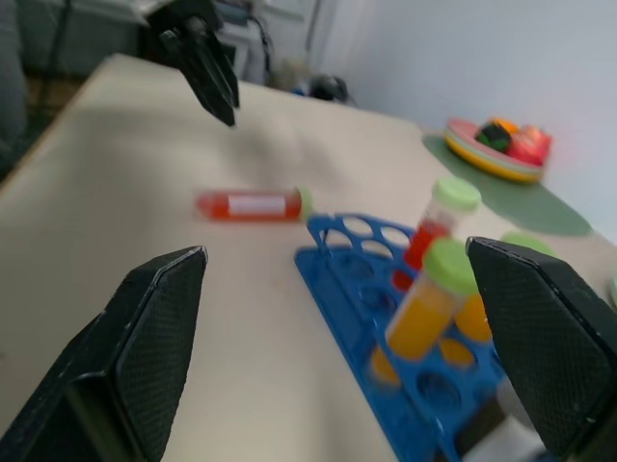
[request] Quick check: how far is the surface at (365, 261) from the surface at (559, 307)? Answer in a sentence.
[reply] The distance of the surface at (365, 261) from the surface at (559, 307) is about 23.5cm.
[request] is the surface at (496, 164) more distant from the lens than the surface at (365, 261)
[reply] Yes
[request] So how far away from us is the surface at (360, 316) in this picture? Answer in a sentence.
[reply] The surface at (360, 316) lies at roughly 25.1cm from the camera.
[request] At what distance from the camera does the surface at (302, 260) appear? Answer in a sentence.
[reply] From the viewpoint of this photo, the surface at (302, 260) is 33.5cm away.
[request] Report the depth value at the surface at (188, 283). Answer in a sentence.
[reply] Seen from the camera, the surface at (188, 283) lies at a depth of 8.6cm.
